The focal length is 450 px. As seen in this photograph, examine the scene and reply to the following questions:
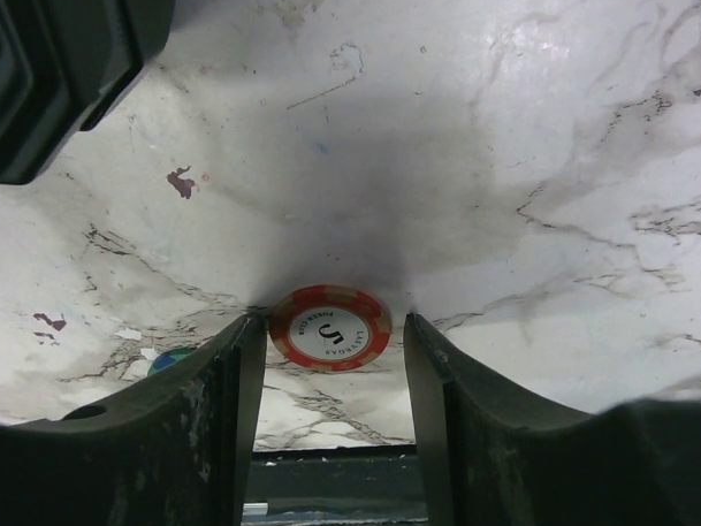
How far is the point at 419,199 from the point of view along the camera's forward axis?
0.393ft

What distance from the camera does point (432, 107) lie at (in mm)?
104

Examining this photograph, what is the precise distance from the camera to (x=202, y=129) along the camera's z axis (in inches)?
4.26

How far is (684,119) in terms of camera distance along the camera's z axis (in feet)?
0.341

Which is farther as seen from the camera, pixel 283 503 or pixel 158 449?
pixel 283 503

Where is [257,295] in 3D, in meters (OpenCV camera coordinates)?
(-0.030, 0.010, 0.143)

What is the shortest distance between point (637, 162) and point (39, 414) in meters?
0.238

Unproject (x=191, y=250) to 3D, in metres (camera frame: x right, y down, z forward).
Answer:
(-0.046, -0.004, 0.132)

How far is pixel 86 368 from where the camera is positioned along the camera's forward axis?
0.557 feet

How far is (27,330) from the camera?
15.7 centimetres

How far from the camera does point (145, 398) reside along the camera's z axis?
0.081 metres

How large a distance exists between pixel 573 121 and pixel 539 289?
5.4 cm

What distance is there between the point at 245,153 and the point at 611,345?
0.138m

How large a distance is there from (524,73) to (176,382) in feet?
0.322

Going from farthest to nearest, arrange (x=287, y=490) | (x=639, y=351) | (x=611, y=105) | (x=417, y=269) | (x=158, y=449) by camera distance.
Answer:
(x=287, y=490) → (x=639, y=351) → (x=417, y=269) → (x=611, y=105) → (x=158, y=449)

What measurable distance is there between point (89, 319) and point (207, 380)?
0.085 m

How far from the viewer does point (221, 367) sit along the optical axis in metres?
0.099

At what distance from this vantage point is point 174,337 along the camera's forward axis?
0.157 meters

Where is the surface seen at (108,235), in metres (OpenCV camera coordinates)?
(-0.069, -0.008, 0.129)

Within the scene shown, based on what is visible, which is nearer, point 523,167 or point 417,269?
point 523,167

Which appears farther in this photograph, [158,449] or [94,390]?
[94,390]

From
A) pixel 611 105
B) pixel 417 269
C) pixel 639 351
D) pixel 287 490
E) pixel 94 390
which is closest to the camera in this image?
pixel 611 105

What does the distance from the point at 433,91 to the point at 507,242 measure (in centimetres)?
4.9
